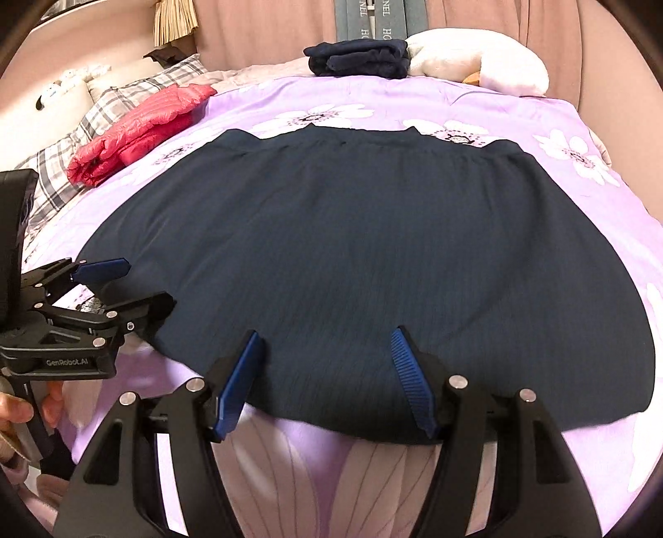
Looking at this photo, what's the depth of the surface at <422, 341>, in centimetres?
10.9cm.
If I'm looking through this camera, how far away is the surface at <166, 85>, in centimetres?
78.5cm.
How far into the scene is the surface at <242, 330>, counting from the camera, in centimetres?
12.6cm.
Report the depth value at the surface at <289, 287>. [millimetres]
140mm.
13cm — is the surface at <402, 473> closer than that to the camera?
Yes.
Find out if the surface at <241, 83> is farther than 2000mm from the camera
No.
